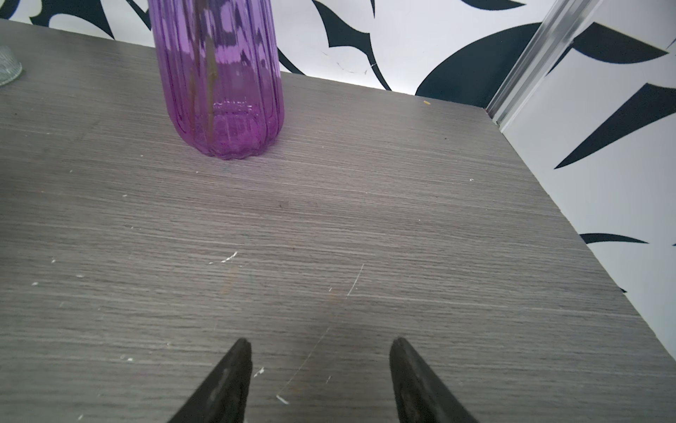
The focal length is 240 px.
Given the spot at pixel (x=189, y=361) and the spot at pixel (x=532, y=159), return the one closer to the camera. Answer in a sentence. The spot at pixel (x=189, y=361) is closer.
Is the spot at pixel (x=507, y=368) more distant from the camera than 0.07 m? (yes/no) Yes.
The spot at pixel (x=89, y=80) and the spot at pixel (x=507, y=368): distance? Report lengths in m. Tell me briefly. approx 0.49 m
